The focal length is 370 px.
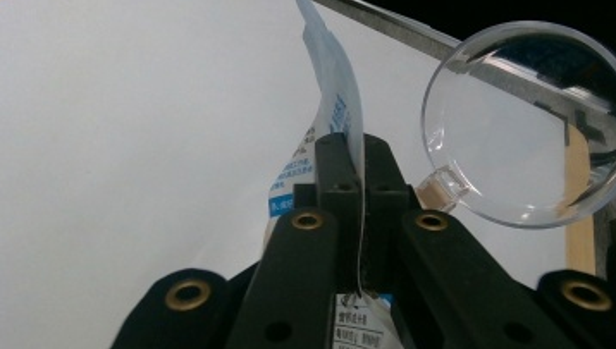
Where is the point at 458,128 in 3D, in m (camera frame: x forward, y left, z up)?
(0.345, -0.142, 0.044)

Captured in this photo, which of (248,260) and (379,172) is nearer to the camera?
(379,172)

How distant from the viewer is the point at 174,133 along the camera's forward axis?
28.0 centimetres

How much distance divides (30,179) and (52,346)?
106 millimetres

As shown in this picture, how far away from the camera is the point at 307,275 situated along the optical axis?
0.206 feet

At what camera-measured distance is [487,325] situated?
5.1 cm

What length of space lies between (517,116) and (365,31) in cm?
17.9

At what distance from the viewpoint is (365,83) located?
34.9 cm

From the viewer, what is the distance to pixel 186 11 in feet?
1.137

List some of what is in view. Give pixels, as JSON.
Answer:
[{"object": "clear round plastic cup", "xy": [530, 122]}]

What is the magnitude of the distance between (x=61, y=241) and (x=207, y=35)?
0.679ft

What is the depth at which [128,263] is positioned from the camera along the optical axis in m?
0.229

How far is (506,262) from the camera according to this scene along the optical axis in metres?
0.291

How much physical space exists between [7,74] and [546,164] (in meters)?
0.458

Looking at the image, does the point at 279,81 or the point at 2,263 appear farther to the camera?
the point at 279,81

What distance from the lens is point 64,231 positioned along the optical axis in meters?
0.231

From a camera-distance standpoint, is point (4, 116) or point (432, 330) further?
point (4, 116)

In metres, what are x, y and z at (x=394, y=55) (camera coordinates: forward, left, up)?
(0.377, -0.089, 0.122)
